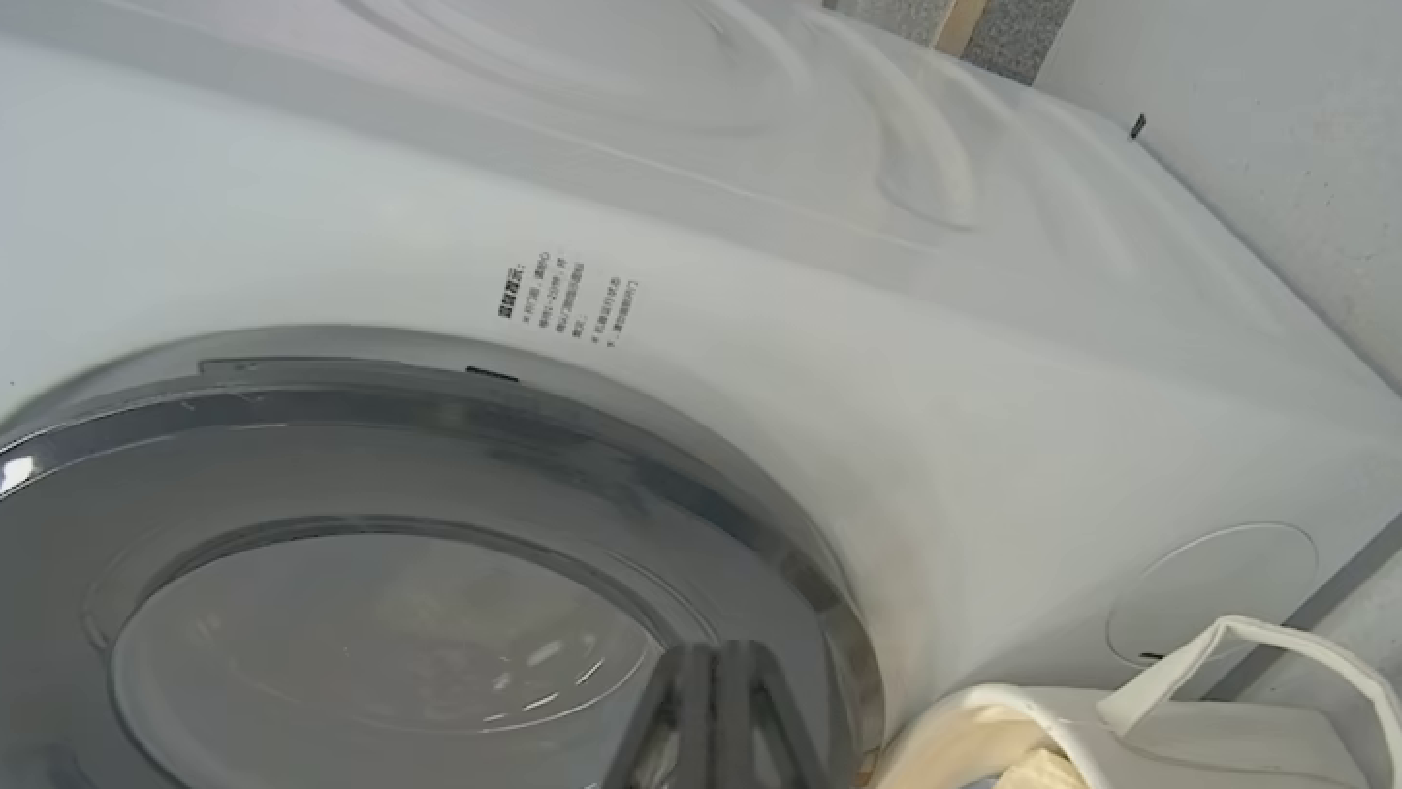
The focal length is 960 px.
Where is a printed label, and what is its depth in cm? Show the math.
Location: (563, 295)
Edges: (504, 275), (630, 313)
Size in the image = sqrt((630 - 504)^2 + (313 - 275)^2) = 132 px
True size ≈ 4.9 cm
Depth = focal length * true size / size in the image = 960 * 4.9 / 132 = 35.6 cm
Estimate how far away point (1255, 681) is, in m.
0.54
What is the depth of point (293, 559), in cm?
43.0
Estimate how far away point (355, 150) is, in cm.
31.9
